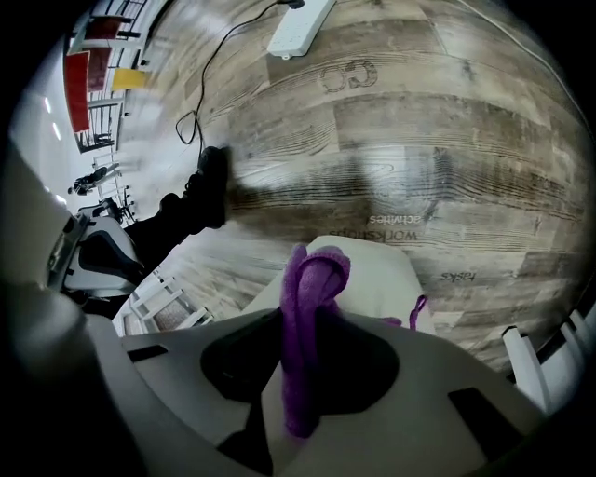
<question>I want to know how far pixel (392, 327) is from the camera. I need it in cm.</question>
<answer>approx. 6.3 centimeters</answer>
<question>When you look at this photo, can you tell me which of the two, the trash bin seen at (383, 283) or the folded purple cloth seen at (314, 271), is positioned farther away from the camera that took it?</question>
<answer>the trash bin</answer>
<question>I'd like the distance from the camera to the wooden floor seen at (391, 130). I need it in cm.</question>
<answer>approx. 18.5 centimeters</answer>
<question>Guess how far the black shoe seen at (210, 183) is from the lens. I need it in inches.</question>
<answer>approx. 14.2 inches</answer>
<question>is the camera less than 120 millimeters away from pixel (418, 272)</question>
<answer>no</answer>
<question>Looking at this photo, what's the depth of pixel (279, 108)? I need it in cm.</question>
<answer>approx. 24.3 centimeters</answer>
